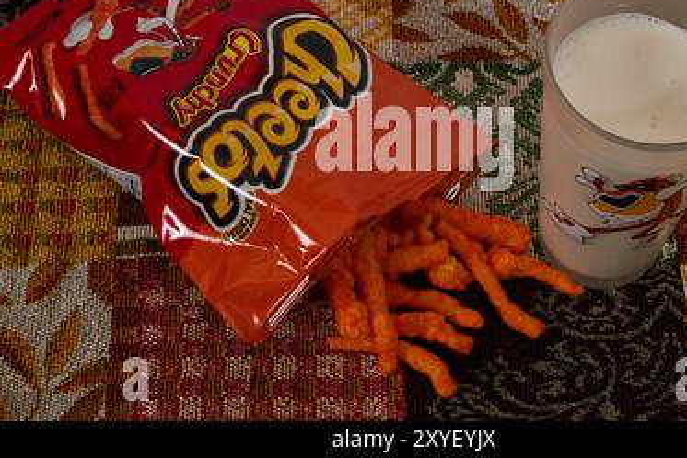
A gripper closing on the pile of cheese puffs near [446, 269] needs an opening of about 89 mm.
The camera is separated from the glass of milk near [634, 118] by 558 mm.
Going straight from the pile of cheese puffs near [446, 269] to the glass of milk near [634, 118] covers 116 mm.
